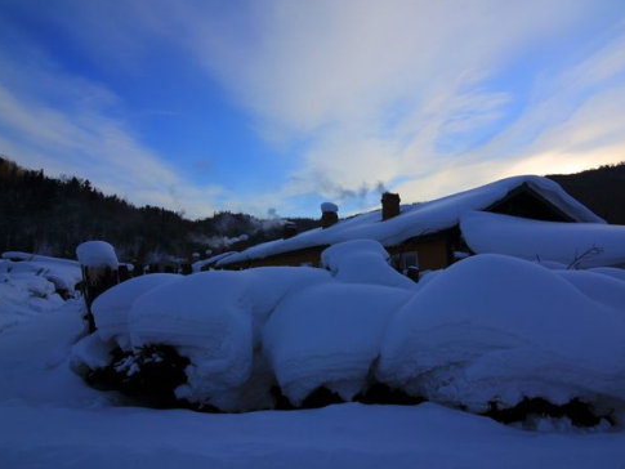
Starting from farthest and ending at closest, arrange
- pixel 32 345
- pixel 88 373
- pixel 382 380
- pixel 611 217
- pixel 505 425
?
pixel 611 217, pixel 32 345, pixel 88 373, pixel 382 380, pixel 505 425

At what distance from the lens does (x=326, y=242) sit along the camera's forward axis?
16.1 m

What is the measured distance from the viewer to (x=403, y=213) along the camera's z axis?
53.6 feet

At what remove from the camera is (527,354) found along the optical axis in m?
2.32

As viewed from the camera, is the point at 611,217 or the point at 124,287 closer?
the point at 124,287

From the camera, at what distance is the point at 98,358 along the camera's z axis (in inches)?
158

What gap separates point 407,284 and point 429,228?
26.9 ft

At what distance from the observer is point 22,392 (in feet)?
12.7

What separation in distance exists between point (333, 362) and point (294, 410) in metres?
0.48

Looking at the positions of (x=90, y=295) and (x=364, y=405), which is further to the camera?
(x=90, y=295)

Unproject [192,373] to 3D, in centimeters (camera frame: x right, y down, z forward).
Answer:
(-89, 104, 316)

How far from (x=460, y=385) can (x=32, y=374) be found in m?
4.21

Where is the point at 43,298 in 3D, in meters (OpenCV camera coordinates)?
(-9.64, 2.30, 15.55)

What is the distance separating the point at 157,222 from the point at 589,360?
4808cm

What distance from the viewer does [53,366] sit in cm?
456

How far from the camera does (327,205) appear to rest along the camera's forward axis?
68.4 feet

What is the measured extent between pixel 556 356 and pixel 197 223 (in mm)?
51162

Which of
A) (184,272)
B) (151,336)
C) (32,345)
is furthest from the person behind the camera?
(184,272)

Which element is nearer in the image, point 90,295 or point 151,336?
point 151,336

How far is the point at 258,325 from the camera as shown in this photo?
11.5 feet

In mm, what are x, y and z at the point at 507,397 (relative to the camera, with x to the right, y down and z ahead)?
(1171, 977, 2365)

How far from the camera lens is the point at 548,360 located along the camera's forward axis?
229 cm

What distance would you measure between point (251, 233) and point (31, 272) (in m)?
34.0
